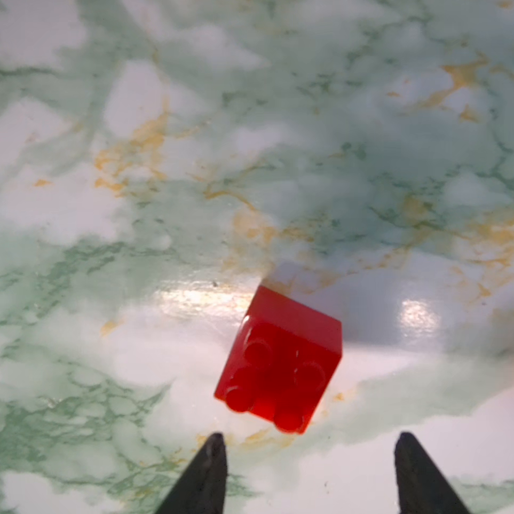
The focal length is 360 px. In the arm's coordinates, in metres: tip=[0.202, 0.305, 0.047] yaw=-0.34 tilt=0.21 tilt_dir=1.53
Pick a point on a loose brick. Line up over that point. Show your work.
Loose brick: at (279, 358)
Spot straight below the gripper: (306, 420)
Offset right in the image ≈ -0.008 m
Offset up in the image ≈ 0.017 m
Image right, in the arm's axes = (cos(yaw), sin(yaw)) = (cos(-0.34), sin(-0.34)) = (0.943, -0.333)
Image up, in the arm's axes = (-sin(yaw), cos(yaw)) = (0.333, 0.943)
Move = offset right × image right + offset up × image up = -0.008 × (0.943, -0.333) + 0.017 × (0.333, 0.943) = (-0.002, 0.019) m
Goal = tip + move = (0.202, 0.305) + (-0.002, 0.019) = (0.200, 0.324) m
Distance to move = √((-0.002)² + 0.019²) = 0.019 m
Lined up already (within 0.02 m)? 0.019 < 0.02, so yes
